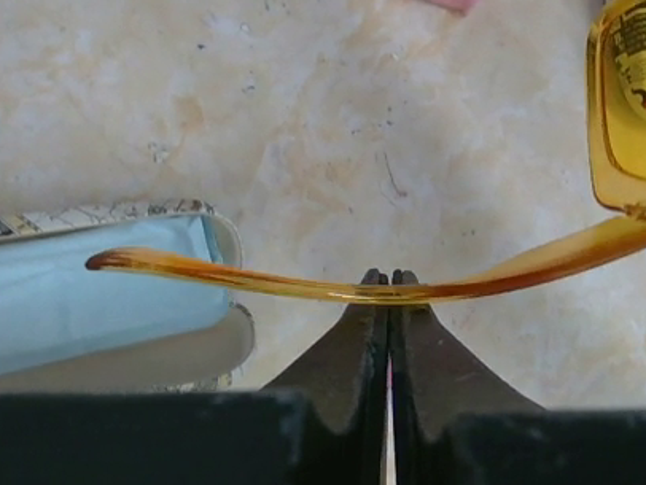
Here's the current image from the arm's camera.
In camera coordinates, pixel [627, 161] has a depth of 164 millimeters.
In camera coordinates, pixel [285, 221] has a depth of 329 millimeters.
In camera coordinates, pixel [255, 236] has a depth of 326 millimeters.
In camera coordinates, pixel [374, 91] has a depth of 342 millimeters.
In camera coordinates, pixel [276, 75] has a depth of 338 millimeters.
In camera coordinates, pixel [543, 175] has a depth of 346 millimeters.
